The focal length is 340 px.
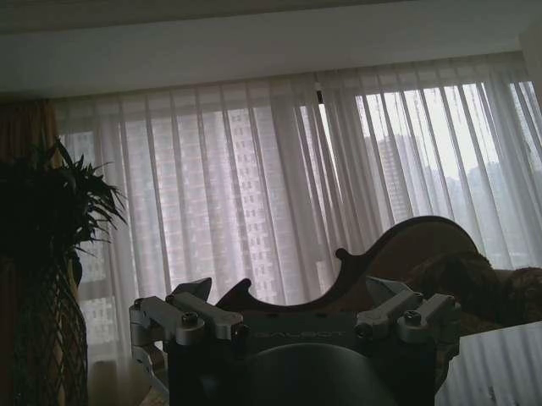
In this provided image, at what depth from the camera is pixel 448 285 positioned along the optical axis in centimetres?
156.4

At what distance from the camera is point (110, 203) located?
1.875 meters

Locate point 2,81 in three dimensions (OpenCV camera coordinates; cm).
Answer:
(-159.8, -73.1, 195.3)

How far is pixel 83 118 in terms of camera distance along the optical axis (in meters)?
2.414

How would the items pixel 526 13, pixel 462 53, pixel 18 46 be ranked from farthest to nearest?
pixel 462 53
pixel 526 13
pixel 18 46

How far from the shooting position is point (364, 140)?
260.6cm

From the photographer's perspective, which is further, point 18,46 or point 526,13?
point 526,13

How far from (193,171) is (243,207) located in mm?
450

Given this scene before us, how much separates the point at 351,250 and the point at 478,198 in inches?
44.41

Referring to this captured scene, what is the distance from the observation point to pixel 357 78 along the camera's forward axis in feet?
8.820

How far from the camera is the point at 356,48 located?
2182mm

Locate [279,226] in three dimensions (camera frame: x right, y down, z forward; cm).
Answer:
(5.2, 15.4, 241.6)

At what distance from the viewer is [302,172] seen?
8.200ft

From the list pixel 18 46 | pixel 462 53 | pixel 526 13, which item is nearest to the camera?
pixel 18 46

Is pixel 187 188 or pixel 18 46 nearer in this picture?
pixel 18 46

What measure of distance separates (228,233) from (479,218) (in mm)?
1938

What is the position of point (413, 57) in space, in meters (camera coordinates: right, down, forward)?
(1.055, -1.095, 2.454)

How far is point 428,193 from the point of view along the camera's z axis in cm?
258.0

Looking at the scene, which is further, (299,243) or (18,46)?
(299,243)

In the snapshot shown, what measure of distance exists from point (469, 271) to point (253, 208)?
1401 millimetres

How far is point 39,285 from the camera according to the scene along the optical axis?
1.509 meters

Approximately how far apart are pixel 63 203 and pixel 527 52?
297.0cm

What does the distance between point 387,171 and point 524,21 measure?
126.4cm
